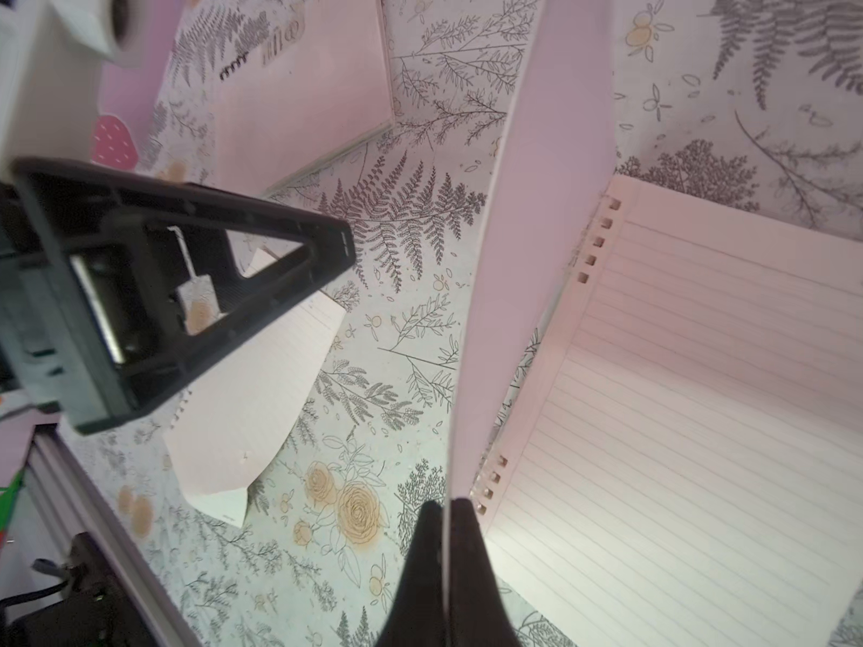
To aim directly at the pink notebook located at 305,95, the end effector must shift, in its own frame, up.
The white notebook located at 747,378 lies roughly 16 centimetres from the fingertips.
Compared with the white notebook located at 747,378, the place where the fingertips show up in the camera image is lower.
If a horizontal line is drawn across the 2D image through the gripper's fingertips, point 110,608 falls below it.
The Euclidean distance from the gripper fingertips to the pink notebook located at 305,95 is 38 centimetres.
